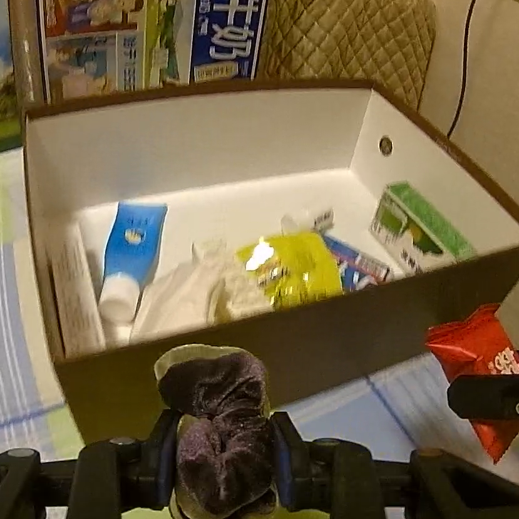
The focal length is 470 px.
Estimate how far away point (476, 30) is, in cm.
64.4
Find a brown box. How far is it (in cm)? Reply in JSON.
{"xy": [234, 155], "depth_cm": 43.6}
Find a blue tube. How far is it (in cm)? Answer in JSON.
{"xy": [133, 243], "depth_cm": 38.3}
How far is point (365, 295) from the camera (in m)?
0.234
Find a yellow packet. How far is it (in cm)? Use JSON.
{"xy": [293, 268], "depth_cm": 34.8}
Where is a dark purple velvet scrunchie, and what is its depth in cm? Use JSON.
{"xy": [224, 452], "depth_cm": 13.0}
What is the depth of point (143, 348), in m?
0.199
